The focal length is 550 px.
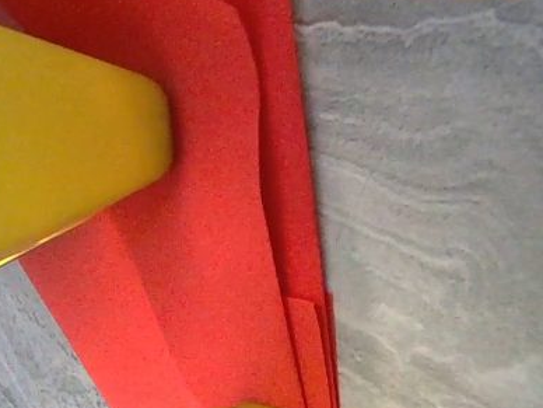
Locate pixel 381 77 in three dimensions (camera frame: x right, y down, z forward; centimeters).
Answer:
(1.3, -1.5, 6.8)

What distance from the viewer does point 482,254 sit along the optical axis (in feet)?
0.21

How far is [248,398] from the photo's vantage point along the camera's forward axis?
0.294 feet

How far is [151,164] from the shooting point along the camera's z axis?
0.270ft

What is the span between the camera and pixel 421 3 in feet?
0.21

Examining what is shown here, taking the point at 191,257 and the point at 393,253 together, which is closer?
the point at 393,253

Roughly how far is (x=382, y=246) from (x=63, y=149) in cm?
4.4

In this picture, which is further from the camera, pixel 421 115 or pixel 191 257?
pixel 191 257

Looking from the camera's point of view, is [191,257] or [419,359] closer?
[419,359]

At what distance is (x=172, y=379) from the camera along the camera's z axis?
10.4 centimetres

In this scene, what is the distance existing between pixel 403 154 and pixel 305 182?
0.047ft

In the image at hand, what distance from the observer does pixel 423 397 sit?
0.233 feet

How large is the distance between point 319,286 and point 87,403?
8.4cm

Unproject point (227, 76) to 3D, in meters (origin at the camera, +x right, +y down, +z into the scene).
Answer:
(-0.006, -0.018, 0.080)

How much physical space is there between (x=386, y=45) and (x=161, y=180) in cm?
4.4

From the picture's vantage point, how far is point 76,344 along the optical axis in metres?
0.12

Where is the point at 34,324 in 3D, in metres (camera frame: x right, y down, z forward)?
(-0.065, 0.033, 0.143)

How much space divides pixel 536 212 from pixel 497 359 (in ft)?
0.06

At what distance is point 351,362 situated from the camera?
0.254ft

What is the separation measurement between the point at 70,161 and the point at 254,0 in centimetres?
3.3

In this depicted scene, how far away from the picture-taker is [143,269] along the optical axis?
0.334ft
